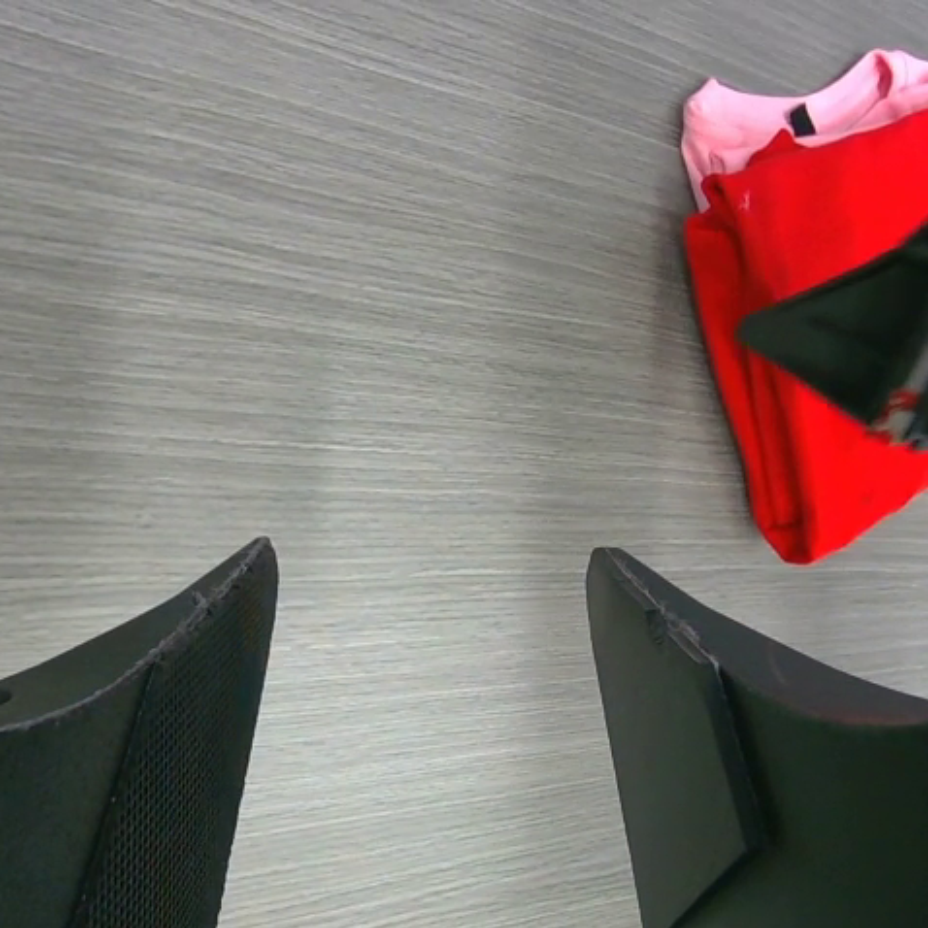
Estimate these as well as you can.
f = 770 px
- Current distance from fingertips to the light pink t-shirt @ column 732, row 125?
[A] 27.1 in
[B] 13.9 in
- [B] 13.9 in
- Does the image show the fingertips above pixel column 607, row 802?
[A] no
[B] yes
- [B] yes
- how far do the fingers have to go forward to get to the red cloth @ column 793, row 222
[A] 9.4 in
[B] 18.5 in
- [A] 9.4 in
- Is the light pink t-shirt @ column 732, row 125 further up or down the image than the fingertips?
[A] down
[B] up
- [B] up
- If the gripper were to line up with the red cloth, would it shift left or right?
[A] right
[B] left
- [A] right
